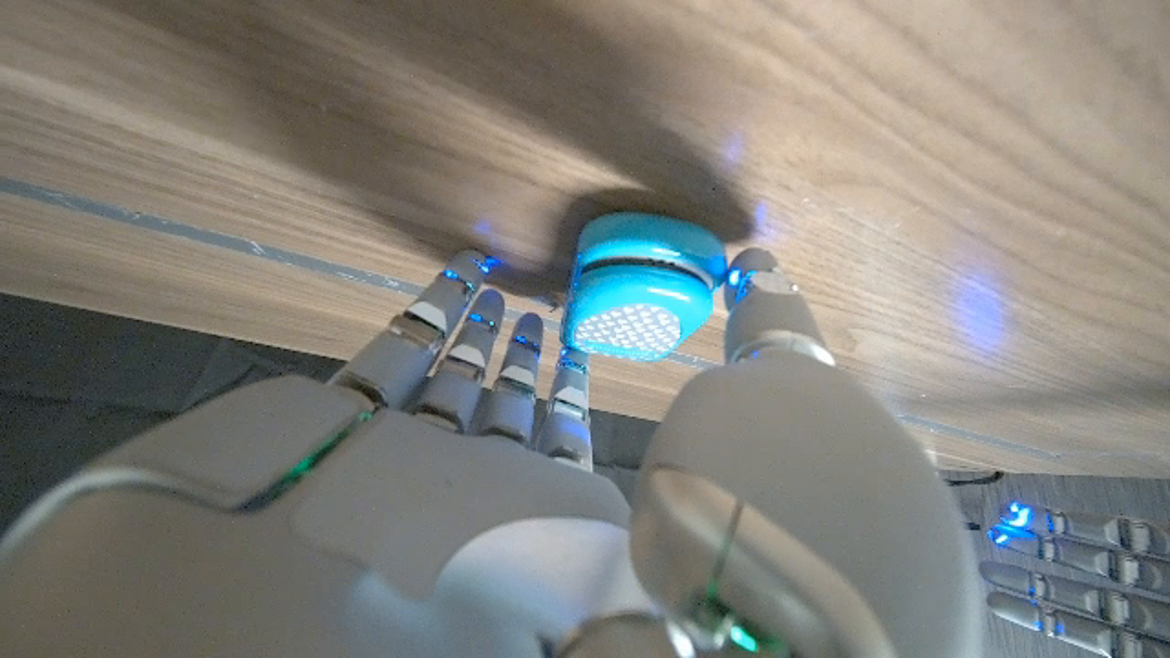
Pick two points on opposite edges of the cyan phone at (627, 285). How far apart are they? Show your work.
Actual size ≈ 4.2 cm
Opposite edges: (572, 275), (711, 300)
Apparent size = sqrt((711 - 572)^2 + (300 - 275)^2) = 141 px
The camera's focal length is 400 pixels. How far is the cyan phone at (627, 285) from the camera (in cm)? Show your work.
Depth = focal length * actual size / apparent size = 400 * 4.2 / 141 = 11.9 cm
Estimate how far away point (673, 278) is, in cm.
11.3
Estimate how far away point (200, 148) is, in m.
0.135
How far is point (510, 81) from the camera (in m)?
0.097
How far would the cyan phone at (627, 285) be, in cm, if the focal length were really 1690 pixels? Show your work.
Depth = focal length * actual size / apparent size = 1690 * 4.2 / 141 = 50.3 cm
